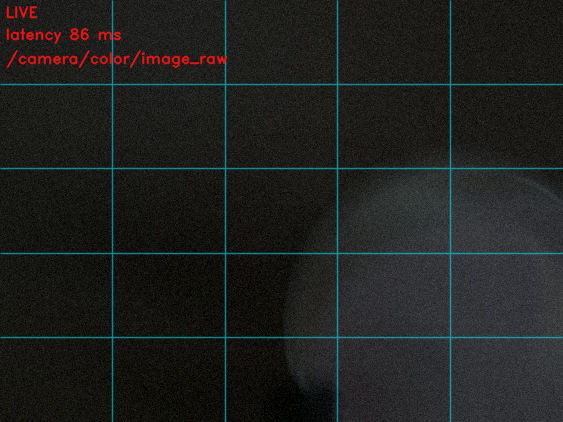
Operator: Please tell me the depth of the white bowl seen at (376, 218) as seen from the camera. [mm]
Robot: Roughly 239 mm from the viewpoint.
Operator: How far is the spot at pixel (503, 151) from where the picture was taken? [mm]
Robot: 245 mm or so.
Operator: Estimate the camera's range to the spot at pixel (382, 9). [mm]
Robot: Around 233 mm.
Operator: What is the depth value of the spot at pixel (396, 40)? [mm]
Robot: Close to 235 mm.
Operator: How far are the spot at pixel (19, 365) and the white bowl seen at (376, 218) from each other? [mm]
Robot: Approximately 149 mm.
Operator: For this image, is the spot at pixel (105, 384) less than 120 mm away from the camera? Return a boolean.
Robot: False
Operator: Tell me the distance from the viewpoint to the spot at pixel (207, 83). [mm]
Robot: 231 mm or so.
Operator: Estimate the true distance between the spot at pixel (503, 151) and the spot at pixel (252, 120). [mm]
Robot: 107 mm
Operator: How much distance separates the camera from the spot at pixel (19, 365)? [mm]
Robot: It's roughly 239 mm from the lens.
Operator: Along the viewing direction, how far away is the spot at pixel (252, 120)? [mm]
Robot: About 234 mm.
